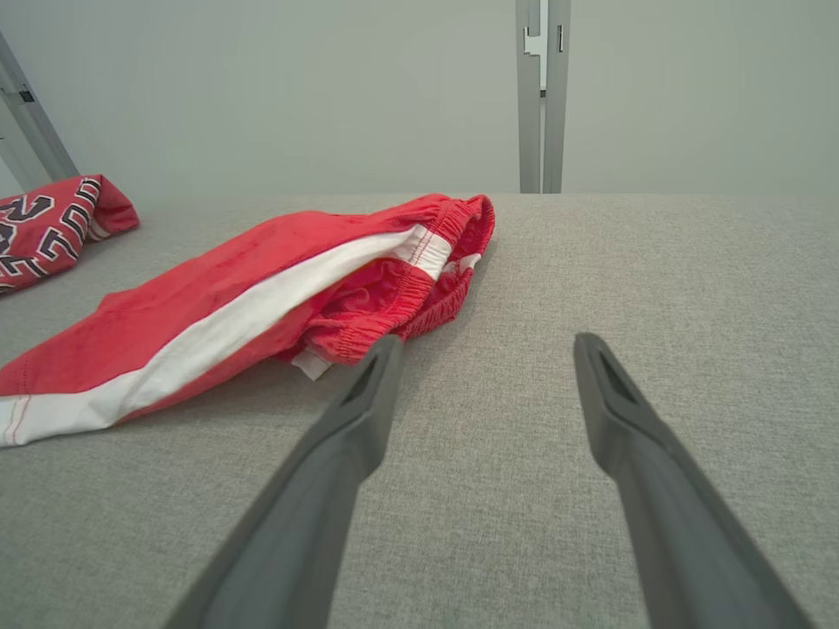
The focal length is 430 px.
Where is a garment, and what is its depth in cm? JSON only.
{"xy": [322, 280], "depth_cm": 20.6}
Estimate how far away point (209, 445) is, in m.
0.225
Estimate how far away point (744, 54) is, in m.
0.602
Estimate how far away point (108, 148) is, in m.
0.868
